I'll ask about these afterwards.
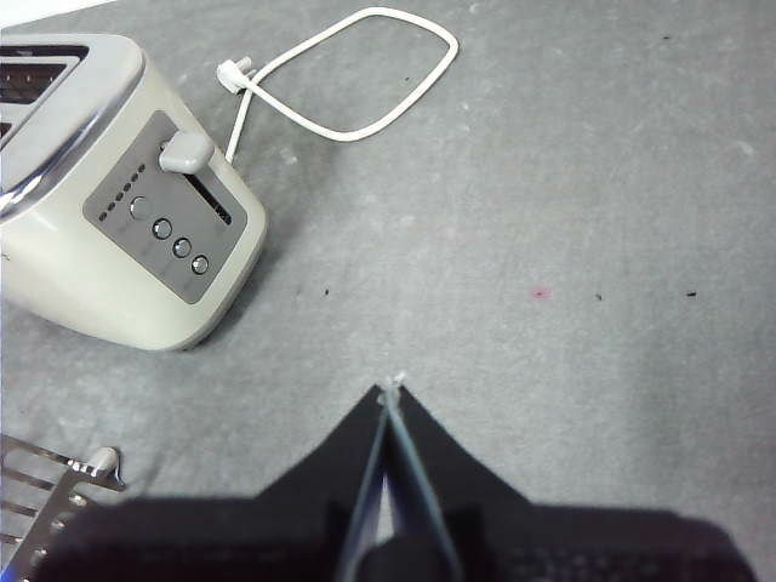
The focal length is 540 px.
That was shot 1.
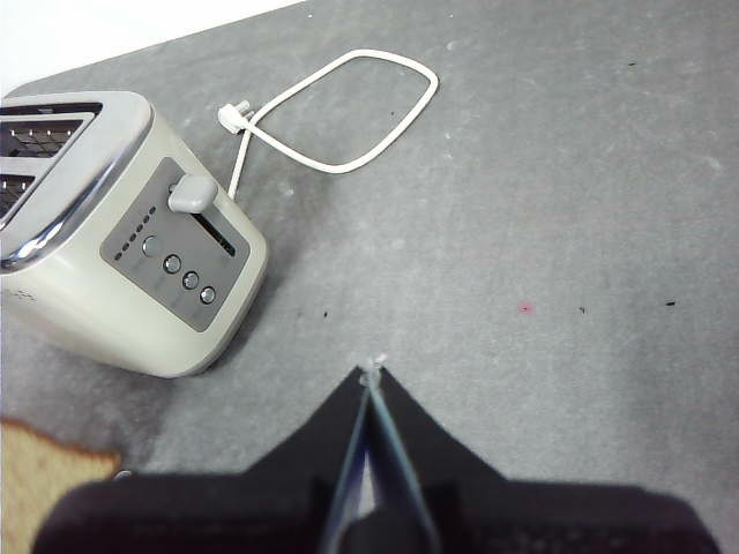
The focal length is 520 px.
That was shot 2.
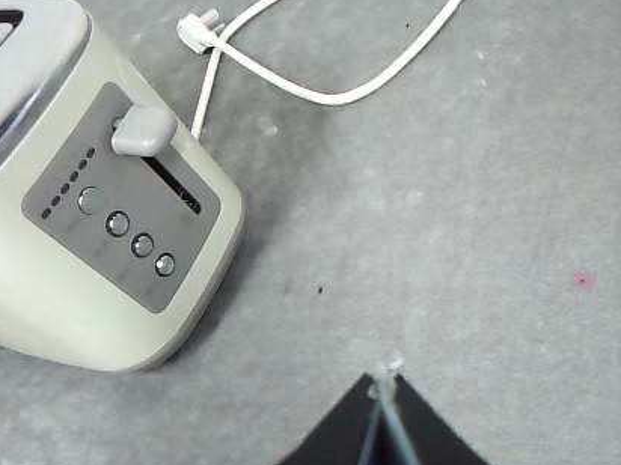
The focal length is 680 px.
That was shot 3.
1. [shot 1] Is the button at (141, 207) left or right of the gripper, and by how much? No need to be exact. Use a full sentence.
The left-right offset of the button at (141, 207) with respect to the end effector is 15 cm to the left.
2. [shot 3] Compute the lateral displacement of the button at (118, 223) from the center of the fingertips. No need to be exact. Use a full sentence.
Centering the tool tip on the button at (118, 223) calls for a sideways translation of 14 cm to the left.
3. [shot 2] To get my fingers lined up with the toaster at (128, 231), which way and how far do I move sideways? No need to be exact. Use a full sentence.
The left/right gap between the gripper fingers and the toaster at (128, 231) measures 16 cm to the left.
